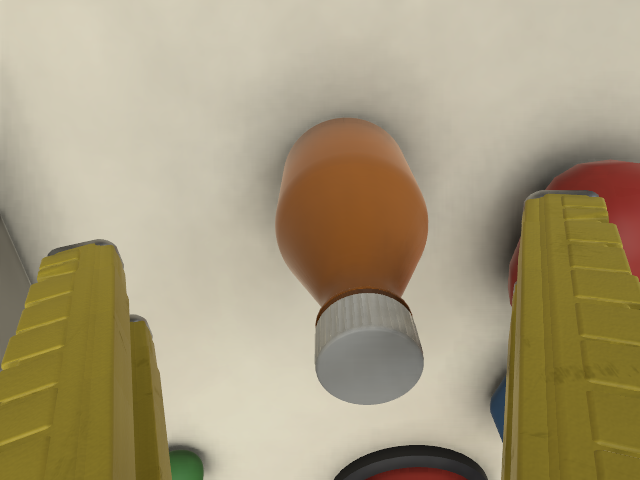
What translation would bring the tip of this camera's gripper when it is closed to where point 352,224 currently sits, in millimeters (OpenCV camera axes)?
(11, -16, 17)

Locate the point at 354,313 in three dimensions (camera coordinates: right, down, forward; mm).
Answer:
(10, 21, 128)

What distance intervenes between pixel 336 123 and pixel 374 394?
5.61 inches

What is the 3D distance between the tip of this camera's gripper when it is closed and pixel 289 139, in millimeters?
124

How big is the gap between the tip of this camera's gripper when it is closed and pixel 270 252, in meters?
0.14

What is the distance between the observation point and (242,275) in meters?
0.29

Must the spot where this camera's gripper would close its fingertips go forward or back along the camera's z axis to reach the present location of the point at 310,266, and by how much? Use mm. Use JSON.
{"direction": "forward", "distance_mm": 20}

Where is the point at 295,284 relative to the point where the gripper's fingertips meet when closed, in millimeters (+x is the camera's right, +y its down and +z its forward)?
(-17, 19, 153)

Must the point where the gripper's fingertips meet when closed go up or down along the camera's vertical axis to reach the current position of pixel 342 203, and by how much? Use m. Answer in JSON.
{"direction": "up", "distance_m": 0.025}

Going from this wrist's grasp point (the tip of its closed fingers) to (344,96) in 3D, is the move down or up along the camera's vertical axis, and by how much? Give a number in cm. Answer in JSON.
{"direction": "up", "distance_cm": 8.7}

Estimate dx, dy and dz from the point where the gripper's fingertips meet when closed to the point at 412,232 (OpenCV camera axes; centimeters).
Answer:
(3.6, -1.4, 2.9)

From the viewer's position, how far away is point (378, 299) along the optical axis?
133mm

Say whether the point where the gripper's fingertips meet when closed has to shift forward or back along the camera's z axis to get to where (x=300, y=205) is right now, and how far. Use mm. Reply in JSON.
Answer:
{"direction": "forward", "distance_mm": 34}

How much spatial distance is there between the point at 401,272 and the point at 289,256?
0.161 ft

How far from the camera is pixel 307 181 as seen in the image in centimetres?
18.4

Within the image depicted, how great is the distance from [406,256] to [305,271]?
0.04 metres

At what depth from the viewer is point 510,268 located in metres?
0.27

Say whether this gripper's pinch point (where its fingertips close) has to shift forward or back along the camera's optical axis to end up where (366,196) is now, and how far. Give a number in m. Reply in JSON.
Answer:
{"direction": "forward", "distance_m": 0.025}

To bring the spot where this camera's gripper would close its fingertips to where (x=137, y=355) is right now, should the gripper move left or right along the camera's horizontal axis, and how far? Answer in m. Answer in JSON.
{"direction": "left", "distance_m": 0.056}

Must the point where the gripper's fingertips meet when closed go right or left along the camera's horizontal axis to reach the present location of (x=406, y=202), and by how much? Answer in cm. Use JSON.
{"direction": "right", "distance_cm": 3.4}
